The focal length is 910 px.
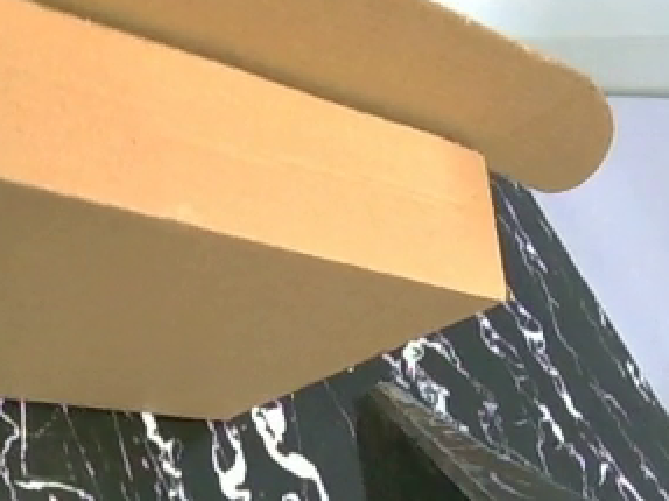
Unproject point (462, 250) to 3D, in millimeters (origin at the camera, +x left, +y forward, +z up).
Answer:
(-44, 336, 0)

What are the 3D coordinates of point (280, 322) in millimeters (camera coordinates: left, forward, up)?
(21, 340, -27)

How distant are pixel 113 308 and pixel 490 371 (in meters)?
0.382

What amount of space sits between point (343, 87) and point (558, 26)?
13.4 cm

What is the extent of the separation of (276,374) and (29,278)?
13.9 centimetres

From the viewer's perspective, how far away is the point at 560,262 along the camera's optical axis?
31.07 inches

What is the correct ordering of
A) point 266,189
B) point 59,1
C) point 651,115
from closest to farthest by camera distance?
1. point 59,1
2. point 266,189
3. point 651,115

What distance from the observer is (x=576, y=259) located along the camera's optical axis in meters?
0.818

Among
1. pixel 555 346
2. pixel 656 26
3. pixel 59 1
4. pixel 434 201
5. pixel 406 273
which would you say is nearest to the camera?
pixel 59 1

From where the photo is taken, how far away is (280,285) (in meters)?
0.308

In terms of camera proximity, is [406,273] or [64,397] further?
[64,397]

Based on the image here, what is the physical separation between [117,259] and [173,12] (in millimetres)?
79

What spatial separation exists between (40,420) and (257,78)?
19.8 centimetres

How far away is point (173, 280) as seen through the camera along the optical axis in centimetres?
29.7

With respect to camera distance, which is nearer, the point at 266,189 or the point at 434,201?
the point at 266,189

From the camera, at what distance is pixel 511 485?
10.1cm

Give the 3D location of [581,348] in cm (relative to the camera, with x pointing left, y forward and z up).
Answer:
(-18.7, 74.1, -7.7)

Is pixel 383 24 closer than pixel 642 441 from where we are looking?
Yes

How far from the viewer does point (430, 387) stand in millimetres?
593

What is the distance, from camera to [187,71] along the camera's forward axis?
0.278 m

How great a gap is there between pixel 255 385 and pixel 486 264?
12.5 cm

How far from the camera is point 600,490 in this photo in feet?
2.164

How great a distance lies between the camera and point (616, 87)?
403 millimetres
